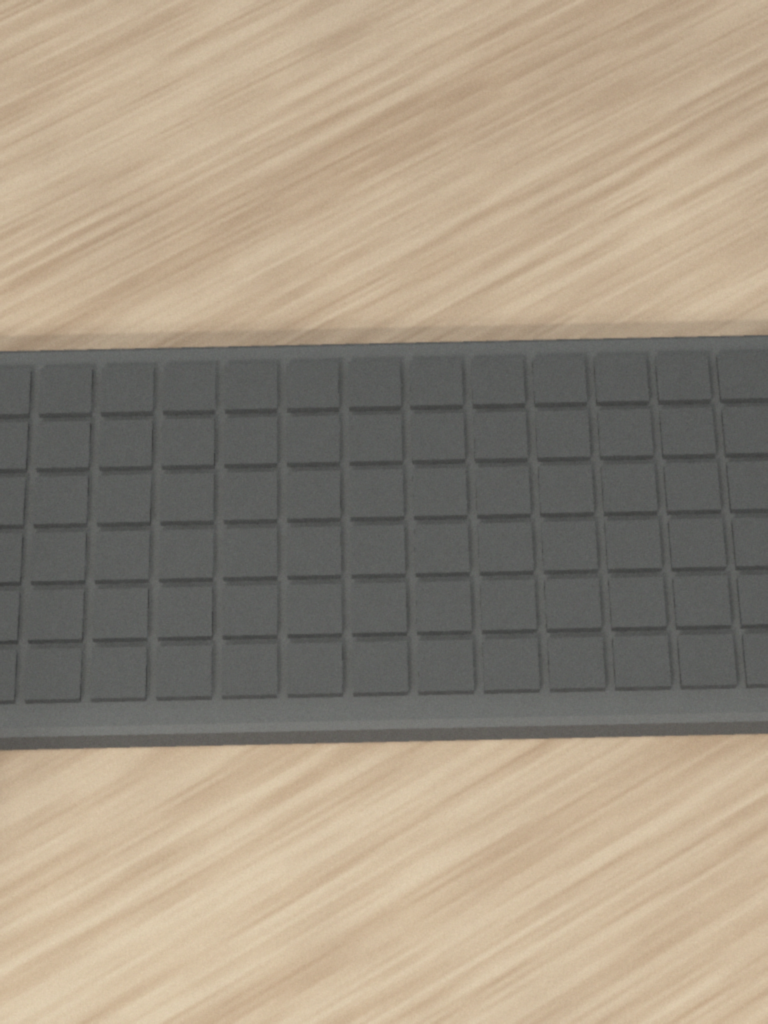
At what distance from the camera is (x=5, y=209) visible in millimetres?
832

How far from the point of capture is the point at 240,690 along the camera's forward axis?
735 millimetres

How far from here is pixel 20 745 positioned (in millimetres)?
740

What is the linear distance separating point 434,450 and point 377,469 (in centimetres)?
1.8

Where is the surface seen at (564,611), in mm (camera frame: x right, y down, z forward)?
(53, 29, 745)

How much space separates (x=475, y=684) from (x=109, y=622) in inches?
4.28

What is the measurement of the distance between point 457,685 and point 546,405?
3.87 inches

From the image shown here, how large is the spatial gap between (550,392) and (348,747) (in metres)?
0.127

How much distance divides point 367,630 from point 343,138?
0.188 metres

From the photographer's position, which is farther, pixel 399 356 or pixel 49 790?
pixel 399 356

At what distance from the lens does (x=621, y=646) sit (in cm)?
74.0

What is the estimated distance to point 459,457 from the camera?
0.769m

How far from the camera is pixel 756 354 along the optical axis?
2.574ft

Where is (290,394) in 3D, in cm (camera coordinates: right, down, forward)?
(-2.9, -3.6, 78.0)

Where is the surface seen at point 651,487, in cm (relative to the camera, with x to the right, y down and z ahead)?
(8.0, -0.7, 76.4)

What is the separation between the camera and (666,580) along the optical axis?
0.753 metres

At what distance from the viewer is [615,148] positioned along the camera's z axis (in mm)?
841

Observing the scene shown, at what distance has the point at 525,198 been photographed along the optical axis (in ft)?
2.731

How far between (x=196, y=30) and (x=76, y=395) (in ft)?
0.514
